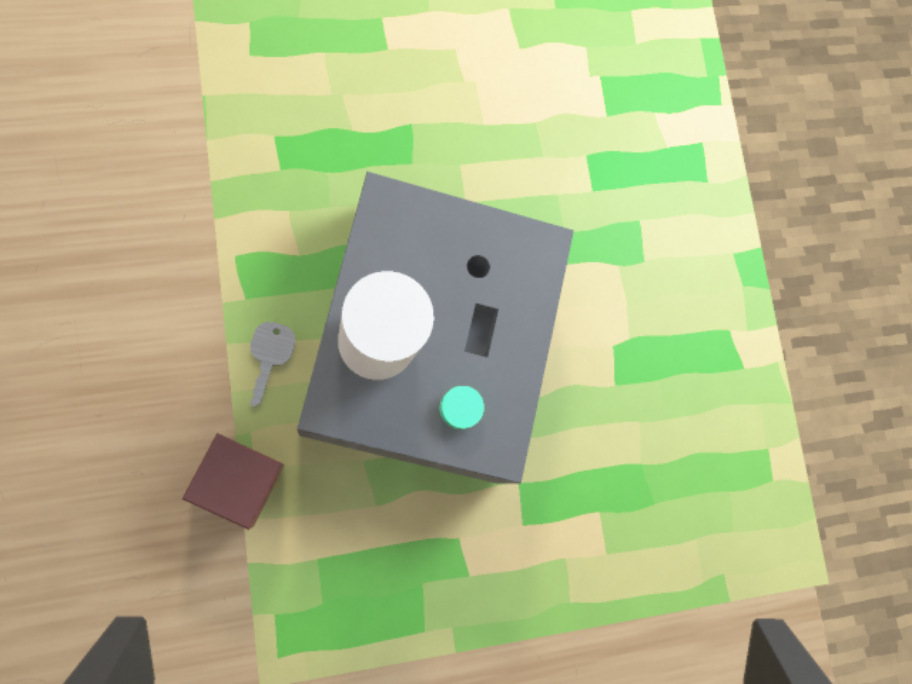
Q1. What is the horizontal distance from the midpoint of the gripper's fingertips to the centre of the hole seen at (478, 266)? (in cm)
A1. 16 cm

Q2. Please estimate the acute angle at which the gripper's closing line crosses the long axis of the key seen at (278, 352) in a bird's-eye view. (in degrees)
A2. 75°

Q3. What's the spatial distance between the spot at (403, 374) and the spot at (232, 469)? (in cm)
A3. 10 cm

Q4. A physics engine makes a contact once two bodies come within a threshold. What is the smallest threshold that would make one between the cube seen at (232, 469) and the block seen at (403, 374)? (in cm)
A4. 2 cm

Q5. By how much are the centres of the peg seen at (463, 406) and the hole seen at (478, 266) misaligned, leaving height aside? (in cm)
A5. 8 cm

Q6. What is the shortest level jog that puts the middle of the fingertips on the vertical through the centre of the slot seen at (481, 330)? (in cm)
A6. 13 cm

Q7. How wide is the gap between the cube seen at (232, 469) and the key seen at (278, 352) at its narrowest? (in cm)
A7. 2 cm

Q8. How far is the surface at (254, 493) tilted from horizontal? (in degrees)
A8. 1°

